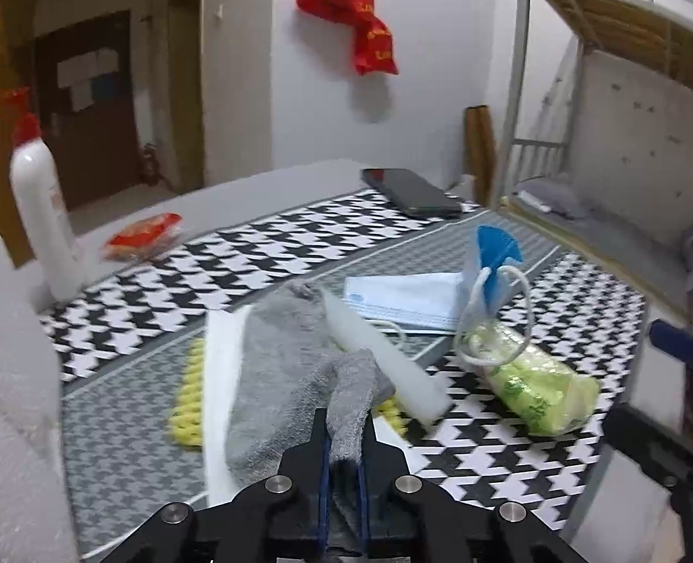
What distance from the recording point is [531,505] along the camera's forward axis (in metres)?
0.114

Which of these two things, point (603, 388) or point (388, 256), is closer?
point (603, 388)

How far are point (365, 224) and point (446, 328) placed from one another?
0.166 metres

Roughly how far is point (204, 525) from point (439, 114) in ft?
6.801

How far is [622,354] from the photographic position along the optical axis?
20.2 cm

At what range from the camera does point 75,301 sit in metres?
0.228

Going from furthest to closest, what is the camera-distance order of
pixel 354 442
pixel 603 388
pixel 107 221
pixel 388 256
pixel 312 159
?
pixel 107 221, pixel 312 159, pixel 388 256, pixel 603 388, pixel 354 442

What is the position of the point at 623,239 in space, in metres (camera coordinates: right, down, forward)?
(1.280, -0.253, 1.180)

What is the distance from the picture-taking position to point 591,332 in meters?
0.223

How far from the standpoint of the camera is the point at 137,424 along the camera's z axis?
14.3cm

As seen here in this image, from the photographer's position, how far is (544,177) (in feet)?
4.910

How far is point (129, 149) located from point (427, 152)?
2946 millimetres

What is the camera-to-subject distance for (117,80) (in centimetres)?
235.6

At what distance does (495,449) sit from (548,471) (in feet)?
0.108

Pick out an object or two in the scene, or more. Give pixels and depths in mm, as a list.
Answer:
- grey sock [284, 383]: 135 mm

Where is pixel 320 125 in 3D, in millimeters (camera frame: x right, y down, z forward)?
(-108, -669, 1332)

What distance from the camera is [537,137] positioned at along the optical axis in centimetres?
181.7

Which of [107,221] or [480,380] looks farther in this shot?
[107,221]
